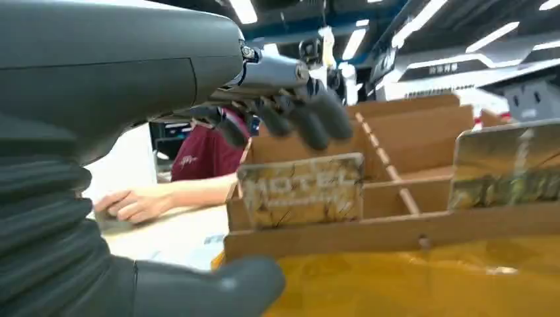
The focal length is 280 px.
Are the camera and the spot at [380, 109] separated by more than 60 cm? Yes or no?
no
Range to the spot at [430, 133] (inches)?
10.7 in
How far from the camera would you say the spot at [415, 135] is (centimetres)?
27.3 cm
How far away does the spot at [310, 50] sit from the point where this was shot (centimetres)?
200.5 cm
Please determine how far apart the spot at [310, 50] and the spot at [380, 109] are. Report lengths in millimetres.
1867 mm
